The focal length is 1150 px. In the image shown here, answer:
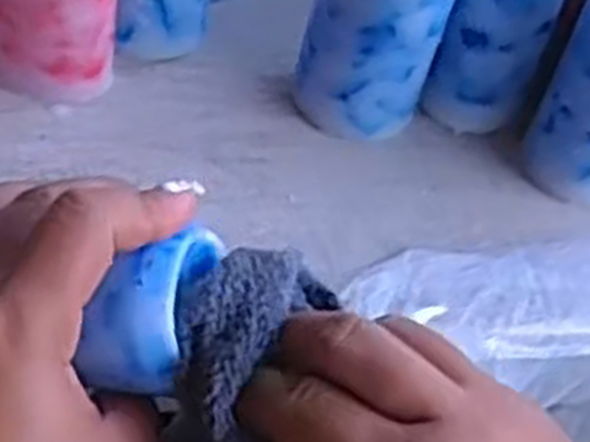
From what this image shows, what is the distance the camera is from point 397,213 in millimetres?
466

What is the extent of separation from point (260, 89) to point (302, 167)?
4.6 cm

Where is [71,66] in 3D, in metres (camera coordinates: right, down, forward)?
(-0.089, -0.062, 0.451)

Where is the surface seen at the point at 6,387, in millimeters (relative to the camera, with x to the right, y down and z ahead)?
(-70, 40, 274)

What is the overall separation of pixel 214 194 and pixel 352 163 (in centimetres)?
6.2

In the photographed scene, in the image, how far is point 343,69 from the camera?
457 mm

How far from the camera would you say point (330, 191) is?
46.4 cm

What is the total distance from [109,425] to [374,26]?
19.7 centimetres

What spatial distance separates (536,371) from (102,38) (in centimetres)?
21.1

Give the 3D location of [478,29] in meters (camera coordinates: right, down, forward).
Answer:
(0.071, -0.075, 0.462)

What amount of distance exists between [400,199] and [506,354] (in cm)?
7.4

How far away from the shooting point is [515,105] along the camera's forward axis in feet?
1.585

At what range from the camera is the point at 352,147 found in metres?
0.482

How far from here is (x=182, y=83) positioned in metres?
0.486

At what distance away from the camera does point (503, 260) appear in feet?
1.484

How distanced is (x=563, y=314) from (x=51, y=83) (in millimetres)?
217

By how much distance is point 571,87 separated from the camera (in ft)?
1.476

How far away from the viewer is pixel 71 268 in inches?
11.18
